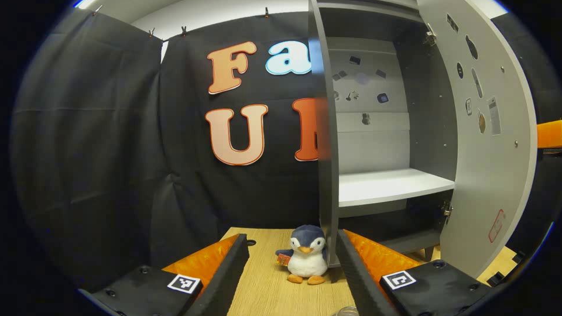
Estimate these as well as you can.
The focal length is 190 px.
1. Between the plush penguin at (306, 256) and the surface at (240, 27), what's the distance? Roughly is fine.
51 inches or so.
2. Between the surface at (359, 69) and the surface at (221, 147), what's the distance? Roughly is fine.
29 inches or so.
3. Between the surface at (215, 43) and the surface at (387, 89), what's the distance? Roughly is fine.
38 inches or so.
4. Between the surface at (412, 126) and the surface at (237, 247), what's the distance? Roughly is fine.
29 inches or so.
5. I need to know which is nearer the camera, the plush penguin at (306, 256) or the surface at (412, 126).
The plush penguin at (306, 256), by the look of it.
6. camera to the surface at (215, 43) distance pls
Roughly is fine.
Maybe 34 inches.
